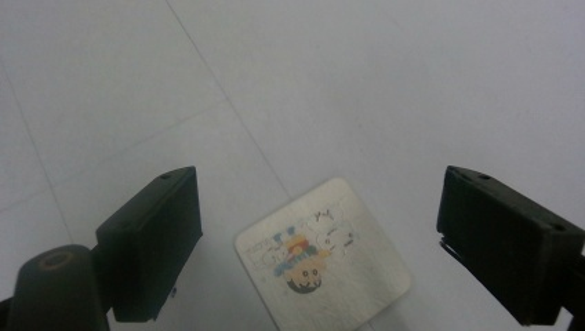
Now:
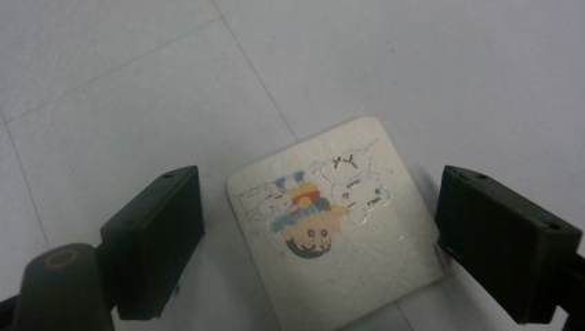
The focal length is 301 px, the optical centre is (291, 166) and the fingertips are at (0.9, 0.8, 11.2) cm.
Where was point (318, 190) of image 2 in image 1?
[307, 239]
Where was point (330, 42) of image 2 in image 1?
[312, 118]
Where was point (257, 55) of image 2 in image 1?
[256, 130]
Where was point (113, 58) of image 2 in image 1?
[141, 132]
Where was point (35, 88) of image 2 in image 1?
[75, 158]
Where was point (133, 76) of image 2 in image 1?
[157, 146]
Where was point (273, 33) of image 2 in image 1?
[269, 112]
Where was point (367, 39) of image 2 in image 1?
[340, 116]
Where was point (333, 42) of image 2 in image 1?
[314, 118]
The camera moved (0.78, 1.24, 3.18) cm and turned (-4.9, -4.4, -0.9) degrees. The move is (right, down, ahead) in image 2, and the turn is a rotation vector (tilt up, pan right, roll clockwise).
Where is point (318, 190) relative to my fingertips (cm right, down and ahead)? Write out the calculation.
Match in image 1: (307, 239)
Lens distortion: small
Corrected for the turn = (307, 239) rotated by (4.9, 4.4, 0.9) degrees = (329, 213)
Shift in y = 213 − 190 = 23 px
Pixels from centre = 213 − 166 = 47 px
Depth = (focal length × move down − pixels from centre × move ahead) ÷ shift = (301 × 1.24 − 47 × 3.18) ÷ 23 = (373.24 − 149.46) ÷ 23 = 223.78 ÷ 23 = 9.7 cm
Right of the camera = (x − centre x) × depth ÷ focal length = (318 − 291) × 9.7 ÷ 301 = 0.9 cm
Down from the camera = (y − centre y) × depth ÷ focal length = (190 − 166) × 9.7 ÷ 301 = 0.8 cm
From the fingertips = (right, down, depth) − fingertips = (0.9, 0.8, 9.7) − (0.9, 0.8, 11.2) = (0.0, 0.0, -1.5) cm
Between the fingers? yes
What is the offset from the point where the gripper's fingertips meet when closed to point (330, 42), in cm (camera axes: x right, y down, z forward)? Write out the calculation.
Match in image 1: (312, 118)
Lens distortion: small
Corrected for the turn = (312, 118) rotated by (4.9, 4.4, 0.9) degrees = (337, 91)
Shift in y = 91 − 42 = 49 px
Pixels from centre = 91 − 166 = -75 px
Depth = (focal length × move down − pixels from centre × move ahead) ÷ shift = (301 × 1.24 − (-75) × 3.18) ÷ 49 = (373.24 − (-238.5)) ÷ 49 = 611.74 ÷ 49 = 12.5 cm
Right of the camera = (x − centre x) × depth ÷ focal length = (330 − 291) × 12.5 ÷ 301 = 1.6 cm
Down from the camera = (y − centre y) × depth ÷ focal length = (42 − 166) × 12.5 ÷ 301 = -5.1 cm
From the fingertips = (right, down, depth) − fingertips = (1.6, -5.1, 12.5) − (0.9, 0.8, 11.2) = (0.7, -5.9, 1.3) cm
Between the fingers? no
